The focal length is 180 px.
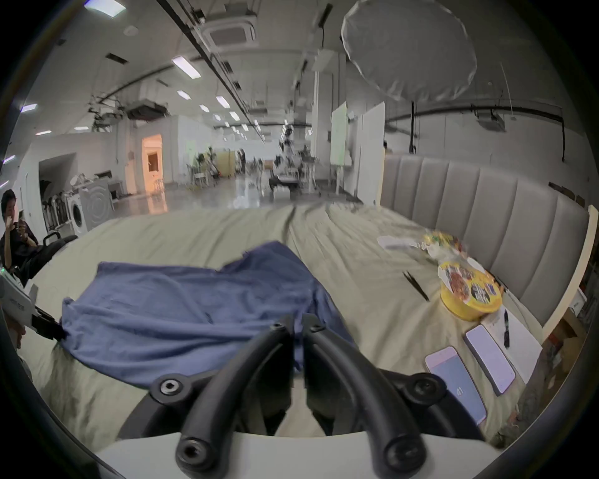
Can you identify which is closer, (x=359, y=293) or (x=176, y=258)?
(x=359, y=293)

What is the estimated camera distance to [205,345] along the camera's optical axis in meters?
0.212

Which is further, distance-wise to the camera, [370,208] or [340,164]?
[340,164]

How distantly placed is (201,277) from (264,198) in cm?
337.5

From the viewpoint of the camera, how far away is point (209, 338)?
222 mm

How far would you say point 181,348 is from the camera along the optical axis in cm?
19.8

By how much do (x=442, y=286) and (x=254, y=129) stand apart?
781.6 centimetres

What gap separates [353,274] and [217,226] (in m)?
0.542

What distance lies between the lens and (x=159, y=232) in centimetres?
58.8

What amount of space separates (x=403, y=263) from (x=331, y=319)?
30.5cm

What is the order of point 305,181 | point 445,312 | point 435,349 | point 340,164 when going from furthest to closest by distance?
point 305,181 → point 340,164 → point 445,312 → point 435,349

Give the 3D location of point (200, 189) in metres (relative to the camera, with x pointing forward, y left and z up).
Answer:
(4.773, 3.049, 1.552)

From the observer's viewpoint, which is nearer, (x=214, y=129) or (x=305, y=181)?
(x=305, y=181)

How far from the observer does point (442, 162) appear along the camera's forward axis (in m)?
0.538

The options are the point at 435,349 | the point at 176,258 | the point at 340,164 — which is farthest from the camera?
the point at 340,164

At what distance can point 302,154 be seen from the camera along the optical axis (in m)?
3.823

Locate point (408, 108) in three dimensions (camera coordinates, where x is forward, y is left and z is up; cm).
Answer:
(547.7, -487.6, 585.3)

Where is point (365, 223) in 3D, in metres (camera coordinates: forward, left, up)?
(0.723, -0.280, 0.071)

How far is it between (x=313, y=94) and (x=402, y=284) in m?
7.547

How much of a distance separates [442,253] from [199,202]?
4.019 metres

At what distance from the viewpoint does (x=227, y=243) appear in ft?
1.734

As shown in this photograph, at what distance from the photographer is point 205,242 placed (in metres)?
0.527

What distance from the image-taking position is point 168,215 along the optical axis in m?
0.788
